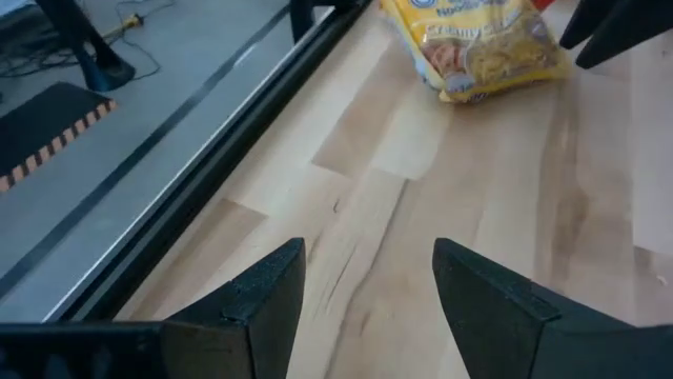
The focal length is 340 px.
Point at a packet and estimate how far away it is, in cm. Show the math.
Pixel: (482, 45)
Endpoints: (410, 51), (562, 51)
Apparent size = 562 - 410 = 152 px
Real size ≈ 13.2 cm
Depth = focal length * real size / apparent size = 340 * 13.2 / 152 = 29.5 cm
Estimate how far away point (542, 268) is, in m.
0.203
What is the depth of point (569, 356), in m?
0.051
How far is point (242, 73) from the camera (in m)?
1.871
